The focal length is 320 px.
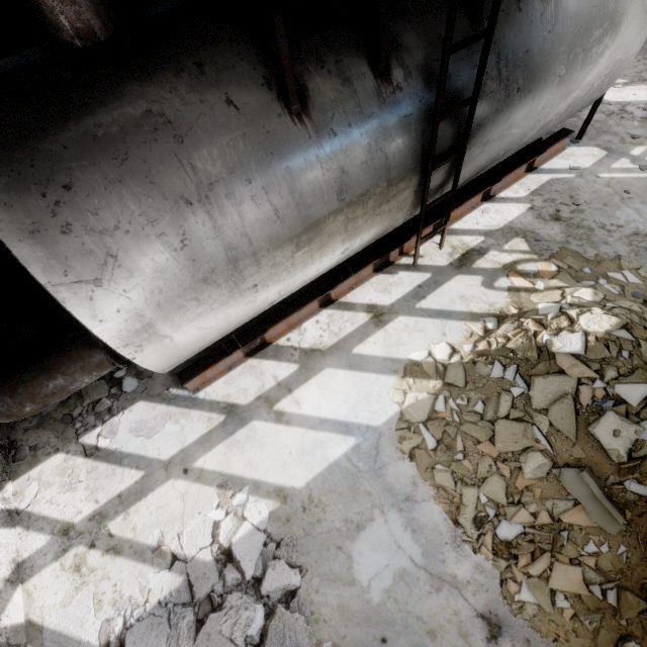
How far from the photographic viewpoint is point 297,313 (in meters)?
5.32

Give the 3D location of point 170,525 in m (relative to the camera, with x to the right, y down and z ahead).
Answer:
(-1.93, 2.54, 4.08)

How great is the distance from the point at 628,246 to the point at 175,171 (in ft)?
22.6

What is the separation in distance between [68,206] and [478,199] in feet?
21.3

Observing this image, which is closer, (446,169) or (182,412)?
(446,169)

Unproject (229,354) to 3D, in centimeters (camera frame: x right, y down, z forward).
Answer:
(-140, 46, 484)

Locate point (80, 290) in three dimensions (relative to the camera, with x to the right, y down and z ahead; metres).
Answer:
(-2.07, -0.28, 2.75)

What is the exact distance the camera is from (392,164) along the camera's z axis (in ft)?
12.3

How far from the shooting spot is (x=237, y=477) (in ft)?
14.0

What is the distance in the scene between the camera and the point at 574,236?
567 cm

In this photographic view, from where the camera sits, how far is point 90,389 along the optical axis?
523 cm

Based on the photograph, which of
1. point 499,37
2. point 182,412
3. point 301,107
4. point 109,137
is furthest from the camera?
point 182,412

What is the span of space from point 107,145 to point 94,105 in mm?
338

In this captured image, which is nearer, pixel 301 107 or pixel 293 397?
pixel 301 107

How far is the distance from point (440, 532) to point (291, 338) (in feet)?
10.7

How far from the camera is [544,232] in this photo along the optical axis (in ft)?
19.1

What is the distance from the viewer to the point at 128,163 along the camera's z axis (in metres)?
2.68

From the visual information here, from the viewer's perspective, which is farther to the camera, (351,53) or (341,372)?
(341,372)

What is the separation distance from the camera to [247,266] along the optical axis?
3.47m

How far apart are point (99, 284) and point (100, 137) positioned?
1187 millimetres

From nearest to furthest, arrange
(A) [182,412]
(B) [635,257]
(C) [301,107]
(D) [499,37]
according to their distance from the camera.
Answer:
(C) [301,107] < (D) [499,37] < (A) [182,412] < (B) [635,257]

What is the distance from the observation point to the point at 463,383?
434cm

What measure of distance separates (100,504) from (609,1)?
955 centimetres
